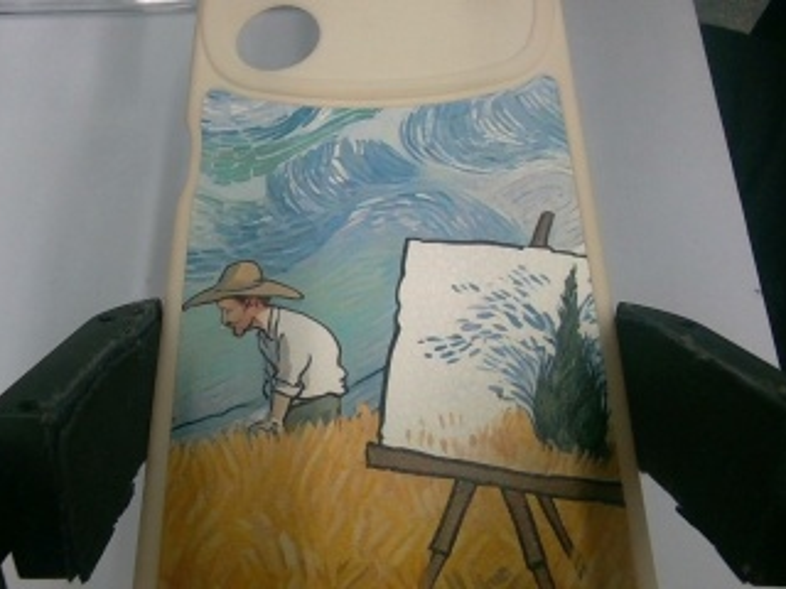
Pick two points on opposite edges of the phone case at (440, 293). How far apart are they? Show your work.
Real size ≈ 6.9 cm
Edge pixels: (168, 293), (605, 293)
Size in the image = 605 − 168 = 437 px
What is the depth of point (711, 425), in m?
0.067
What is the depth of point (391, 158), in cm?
9.2
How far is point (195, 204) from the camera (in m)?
0.089
